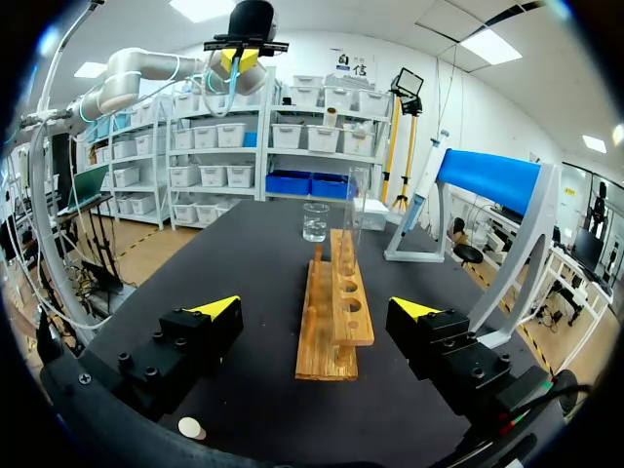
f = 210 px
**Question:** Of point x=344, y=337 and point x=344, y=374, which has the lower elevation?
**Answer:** It's point x=344, y=374.

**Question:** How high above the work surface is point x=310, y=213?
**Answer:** It's 0.071 m up.

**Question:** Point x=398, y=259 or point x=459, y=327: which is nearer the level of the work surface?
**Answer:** Point x=398, y=259 is lower.

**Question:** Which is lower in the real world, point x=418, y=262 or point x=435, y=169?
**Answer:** It's point x=418, y=262.

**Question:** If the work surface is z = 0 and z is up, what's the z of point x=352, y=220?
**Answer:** It's 0.153 m up.

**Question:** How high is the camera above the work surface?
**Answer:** The camera is at 0.225 m.

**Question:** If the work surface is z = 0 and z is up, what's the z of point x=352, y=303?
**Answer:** It's 0.081 m up.

